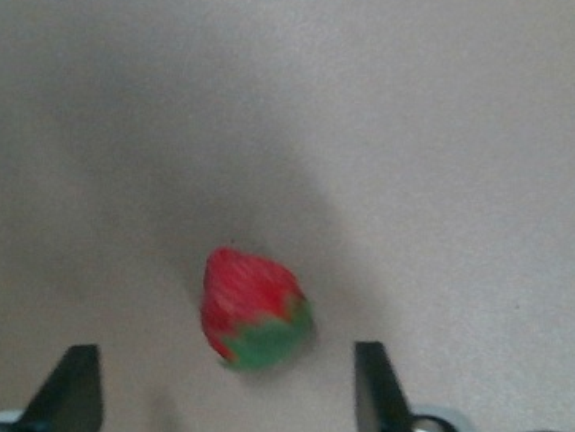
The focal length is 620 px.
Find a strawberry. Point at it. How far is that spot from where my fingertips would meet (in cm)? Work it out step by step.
Where the fingertips would meet: pixel (228, 380), depth: about 16.4 cm
Strawberry: pixel (256, 312), depth: about 16.8 cm
Ahead = object depth - fingertip depth = 16.8 - 16.4 = 0.4 cm
Right of the fingertips: about 0.7 cm
Down from the fingertips: about -1.7 cm
Distance = sqrt(ahead^2 + right^2 + down^2) = sqrt(0.4^2 + 0.7^2 + (-1.7)^2) = 1.9 cm
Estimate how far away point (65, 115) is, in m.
0.203
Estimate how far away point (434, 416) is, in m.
0.159
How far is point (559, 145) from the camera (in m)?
0.187
